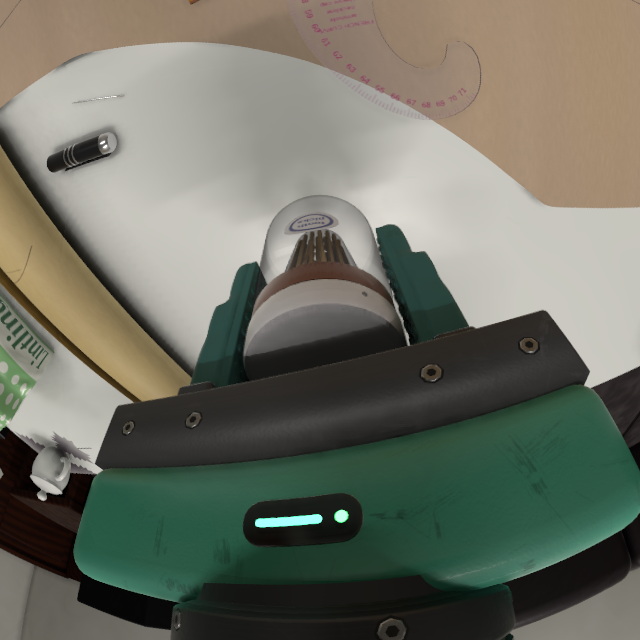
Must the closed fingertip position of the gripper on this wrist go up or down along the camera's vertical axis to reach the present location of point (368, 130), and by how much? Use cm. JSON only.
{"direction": "up", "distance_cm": 7.3}

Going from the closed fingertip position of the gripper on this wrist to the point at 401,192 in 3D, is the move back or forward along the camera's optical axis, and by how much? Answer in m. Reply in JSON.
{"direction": "forward", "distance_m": 0.025}

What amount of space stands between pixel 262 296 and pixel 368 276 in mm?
33

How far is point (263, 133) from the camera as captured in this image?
0.153 m

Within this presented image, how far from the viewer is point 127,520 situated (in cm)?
4.9

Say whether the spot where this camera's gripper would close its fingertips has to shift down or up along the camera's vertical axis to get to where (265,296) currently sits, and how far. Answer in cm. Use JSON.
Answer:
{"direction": "down", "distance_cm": 1.9}

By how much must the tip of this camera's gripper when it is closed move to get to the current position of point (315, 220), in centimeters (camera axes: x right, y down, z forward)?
(-0.2, -1.1, -2.8)

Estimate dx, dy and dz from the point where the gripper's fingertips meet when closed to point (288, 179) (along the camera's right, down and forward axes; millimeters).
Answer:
(-18, -50, 20)

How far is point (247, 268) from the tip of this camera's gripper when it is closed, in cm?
3.3

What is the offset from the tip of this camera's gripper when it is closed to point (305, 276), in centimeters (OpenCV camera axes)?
(-0.4, 1.4, -5.6)

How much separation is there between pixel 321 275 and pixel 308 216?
0.043 m

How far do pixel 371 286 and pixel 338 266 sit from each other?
0.45 inches

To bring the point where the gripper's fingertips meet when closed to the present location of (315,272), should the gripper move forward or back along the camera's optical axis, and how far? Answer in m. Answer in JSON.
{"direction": "back", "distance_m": 0.055}

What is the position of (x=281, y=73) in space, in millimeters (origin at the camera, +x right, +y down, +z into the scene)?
(-19, -122, 133)

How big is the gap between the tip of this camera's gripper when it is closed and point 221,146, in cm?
8.5

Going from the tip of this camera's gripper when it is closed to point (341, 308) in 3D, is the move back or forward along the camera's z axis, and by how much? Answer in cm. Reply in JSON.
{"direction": "back", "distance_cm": 6.6}

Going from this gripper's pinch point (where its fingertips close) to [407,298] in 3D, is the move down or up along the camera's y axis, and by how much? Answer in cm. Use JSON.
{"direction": "down", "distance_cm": 2.0}

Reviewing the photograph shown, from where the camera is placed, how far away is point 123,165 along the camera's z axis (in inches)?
6.13

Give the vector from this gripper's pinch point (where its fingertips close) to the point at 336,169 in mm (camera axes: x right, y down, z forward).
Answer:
(9, -55, 17)

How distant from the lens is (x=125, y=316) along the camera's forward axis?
206mm
